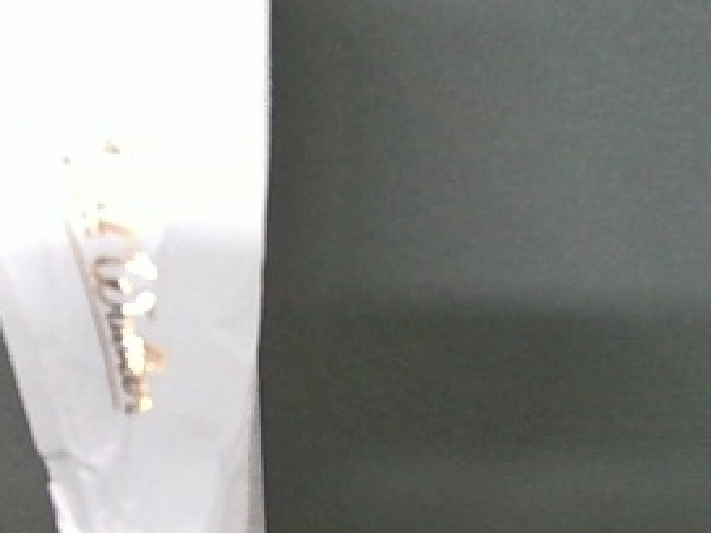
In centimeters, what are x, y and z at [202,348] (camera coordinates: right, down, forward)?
(-1.6, 0.9, 10.4)

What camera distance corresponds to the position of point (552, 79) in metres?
0.211

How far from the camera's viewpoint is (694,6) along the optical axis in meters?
0.213

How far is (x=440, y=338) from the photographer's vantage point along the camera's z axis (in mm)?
215

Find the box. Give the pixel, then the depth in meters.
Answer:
(98, 100), 0.098 meters

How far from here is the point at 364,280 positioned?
21.2cm

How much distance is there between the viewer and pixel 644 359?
0.221m

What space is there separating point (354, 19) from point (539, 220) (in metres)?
0.056

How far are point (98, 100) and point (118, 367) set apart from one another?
0.088 feet

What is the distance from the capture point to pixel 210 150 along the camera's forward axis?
10.3cm

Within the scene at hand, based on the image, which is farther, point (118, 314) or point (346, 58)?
point (346, 58)

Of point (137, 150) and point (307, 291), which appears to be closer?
point (137, 150)

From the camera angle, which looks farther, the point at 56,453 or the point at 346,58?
the point at 346,58

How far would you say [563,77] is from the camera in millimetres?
211

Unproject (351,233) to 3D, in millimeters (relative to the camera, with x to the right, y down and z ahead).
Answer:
(-1, -7, 210)

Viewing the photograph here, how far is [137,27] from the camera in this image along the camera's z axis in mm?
98

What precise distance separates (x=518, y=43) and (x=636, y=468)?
94 mm

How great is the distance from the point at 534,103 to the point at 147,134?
0.416 feet
